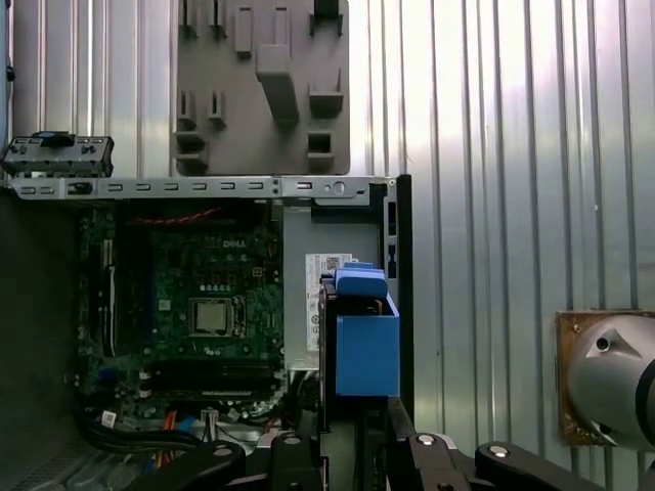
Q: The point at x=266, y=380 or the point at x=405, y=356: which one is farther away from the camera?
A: the point at x=266, y=380
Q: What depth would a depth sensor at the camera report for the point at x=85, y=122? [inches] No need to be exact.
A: 19 inches
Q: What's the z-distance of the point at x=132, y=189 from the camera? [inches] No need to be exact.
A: 12 inches
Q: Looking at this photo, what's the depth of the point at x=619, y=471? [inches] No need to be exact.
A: 19 inches
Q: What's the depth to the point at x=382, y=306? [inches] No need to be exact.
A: 5 inches
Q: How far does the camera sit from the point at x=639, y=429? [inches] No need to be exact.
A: 15 inches
